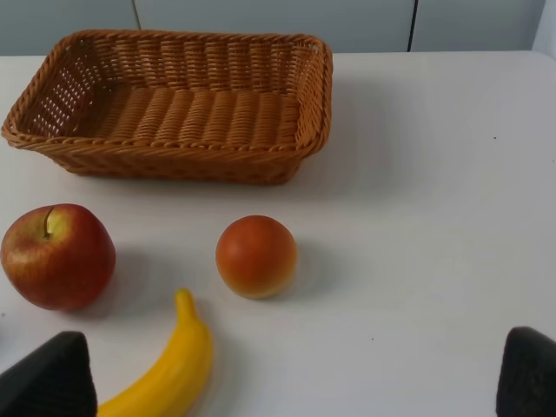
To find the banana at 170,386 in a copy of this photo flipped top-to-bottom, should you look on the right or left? left
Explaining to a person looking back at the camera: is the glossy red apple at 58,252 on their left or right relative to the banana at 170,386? right
